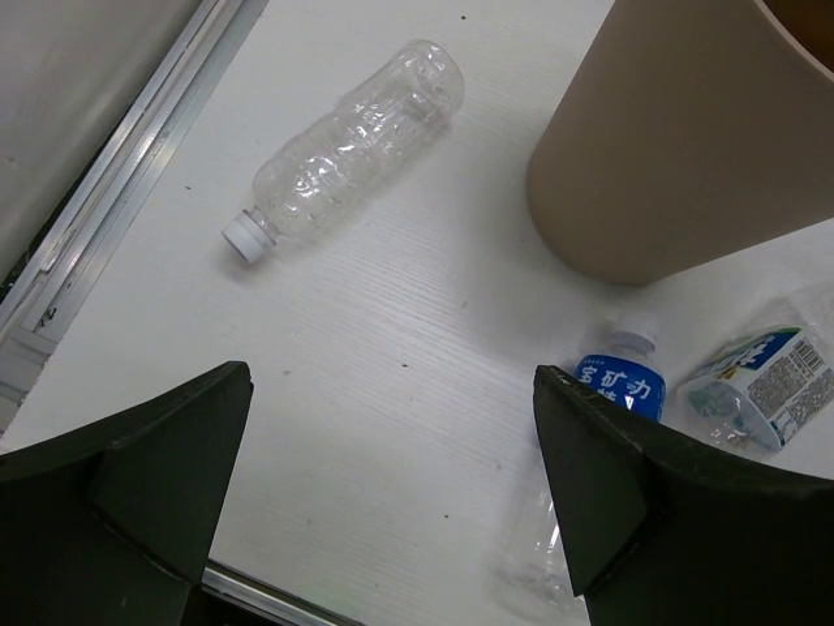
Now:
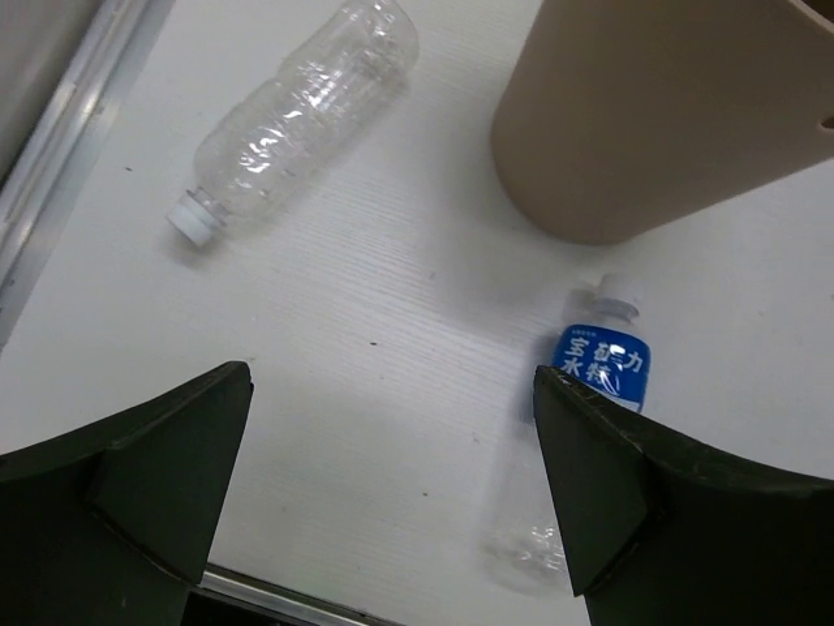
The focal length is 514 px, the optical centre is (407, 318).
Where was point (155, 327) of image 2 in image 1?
[200, 336]
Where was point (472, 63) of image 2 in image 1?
[510, 111]
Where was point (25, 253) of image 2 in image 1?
[84, 259]
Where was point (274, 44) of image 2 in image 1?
[329, 84]
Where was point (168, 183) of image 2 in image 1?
[223, 202]
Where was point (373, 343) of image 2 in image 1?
[404, 365]
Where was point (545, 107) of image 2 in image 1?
[583, 154]
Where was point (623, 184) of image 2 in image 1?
[653, 228]
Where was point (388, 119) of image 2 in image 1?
[431, 157]
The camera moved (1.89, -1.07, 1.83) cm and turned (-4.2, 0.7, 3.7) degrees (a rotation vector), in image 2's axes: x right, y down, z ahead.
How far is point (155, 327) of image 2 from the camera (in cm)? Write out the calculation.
In image 1: (200, 336)
Lens distortion: small
Without the rotation = (200, 336) rotated by (4.2, -0.7, -3.7) degrees = (193, 312)
Disparity in x = 193 - 155 = 38 px
Pixels from centre = 193 - 407 = -214 px
Depth = (focal length × move right - pixels from centre × move ahead) / disparity = (514 × 1.89 - (-214) × 1.83) / 38 = (971.46 - (-391.62)) / 38 = 1363.08 / 38 = 35.9 cm
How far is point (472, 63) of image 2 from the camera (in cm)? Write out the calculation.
In image 1: (510, 111)
Lens distortion: small
Without the rotation = (510, 111) rotated by (4.2, -0.7, -3.7) degrees = (492, 60)
Disparity in x = 492 - 472 = 20 px
Pixels from centre = 492 - 407 = 85 px
Depth = (focal length × move right - pixels from centre × move ahead) / disparity = (514 × 1.89 - 85 × 1.83) / 20 = (971.46 - 155.55) / 20 = 815.91 / 20 = 40.8 cm
